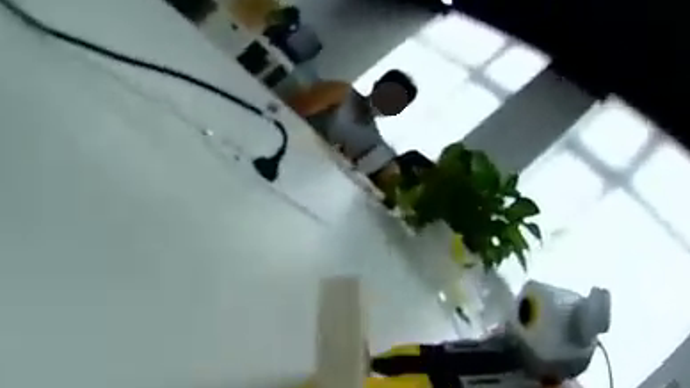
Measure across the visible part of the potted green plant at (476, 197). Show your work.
Real span ≈ 20.9 cm
Endpoints: (457, 233), (494, 164)
Span in the image = √((494 - 457)² + (233 - 164)²) = 78 px
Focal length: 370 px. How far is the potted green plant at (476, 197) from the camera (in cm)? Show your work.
Depth = focal length × real span / span in the image = 370 × 20.9 / 78 = 99.1 cm
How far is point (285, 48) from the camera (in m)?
3.085
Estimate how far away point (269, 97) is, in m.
0.931
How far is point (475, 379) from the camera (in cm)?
26.2
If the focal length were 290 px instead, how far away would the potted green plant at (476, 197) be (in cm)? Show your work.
Depth = focal length × real span / span in the image = 290 × 20.9 / 78 = 77.7 cm
